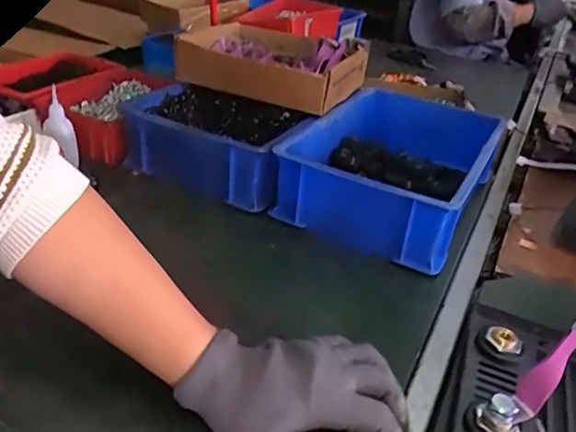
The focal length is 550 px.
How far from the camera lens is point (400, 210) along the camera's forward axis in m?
0.519

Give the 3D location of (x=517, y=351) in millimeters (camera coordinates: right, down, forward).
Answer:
(177, 105, 425)

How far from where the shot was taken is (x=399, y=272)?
549 millimetres

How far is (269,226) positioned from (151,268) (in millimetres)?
232

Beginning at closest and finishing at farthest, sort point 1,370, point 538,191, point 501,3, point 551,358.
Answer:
1. point 551,358
2. point 1,370
3. point 538,191
4. point 501,3

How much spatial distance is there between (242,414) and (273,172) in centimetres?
29.7

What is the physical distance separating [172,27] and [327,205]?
579 millimetres

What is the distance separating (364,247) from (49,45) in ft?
2.787

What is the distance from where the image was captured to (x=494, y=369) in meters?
0.417

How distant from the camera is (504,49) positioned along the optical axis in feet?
5.315

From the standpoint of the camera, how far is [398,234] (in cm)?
53.4

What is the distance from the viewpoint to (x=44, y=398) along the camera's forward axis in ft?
1.267

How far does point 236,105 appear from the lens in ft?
2.344

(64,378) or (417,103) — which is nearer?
(64,378)

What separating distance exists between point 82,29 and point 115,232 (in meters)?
0.846

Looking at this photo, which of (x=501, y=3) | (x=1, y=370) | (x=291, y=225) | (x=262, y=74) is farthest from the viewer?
(x=501, y=3)

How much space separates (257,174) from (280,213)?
0.051 meters

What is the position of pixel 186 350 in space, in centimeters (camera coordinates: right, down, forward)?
(-6.9, 9.1, 37.3)

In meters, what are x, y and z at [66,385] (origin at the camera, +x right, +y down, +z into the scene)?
(-0.161, 0.123, 0.400)

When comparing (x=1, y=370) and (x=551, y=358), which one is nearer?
(x=551, y=358)

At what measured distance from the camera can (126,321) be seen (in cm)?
37.7

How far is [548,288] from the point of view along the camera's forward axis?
1.808 feet

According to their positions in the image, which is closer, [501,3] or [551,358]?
[551,358]
